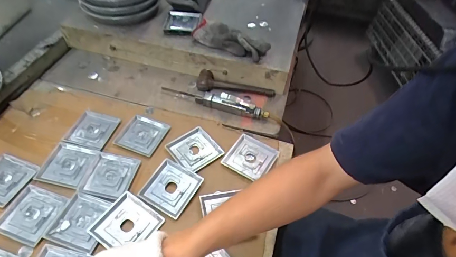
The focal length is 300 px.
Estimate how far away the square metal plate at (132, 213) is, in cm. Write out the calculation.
Endpoints: (105, 247), (147, 204)
Real size ~ 10.3 cm
Apparent size = sqrt((147 - 105)**2 + (247 - 204)**2) = 60 px
Distance from the camera = focal length * real size / apparent size = 300 * 10.3 / 60 = 51.5 cm
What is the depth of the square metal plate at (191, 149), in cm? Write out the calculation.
Endpoints: (176, 162), (212, 138)
Real size ~ 8.9 cm
Apparent size = sqrt((212 - 176)**2 + (162 - 138)**2) = 43 px
Distance from the camera = focal length * real size / apparent size = 300 * 8.9 / 43 = 62.1 cm
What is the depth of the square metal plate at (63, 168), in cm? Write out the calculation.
Endpoints: (34, 179), (100, 152)
Real size ~ 14.0 cm
Apparent size = sqrt((100 - 34)**2 + (179 - 152)**2) = 71 px
Distance from the camera = focal length * real size / apparent size = 300 * 14.0 / 71 = 59.2 cm
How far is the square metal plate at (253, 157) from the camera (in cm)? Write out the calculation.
Endpoints: (231, 147), (270, 169)
Real size ~ 9.2 cm
Apparent size = sqrt((270 - 231)**2 + (169 - 147)**2) = 45 px
Distance from the camera = focal length * real size / apparent size = 300 * 9.2 / 45 = 61.3 cm
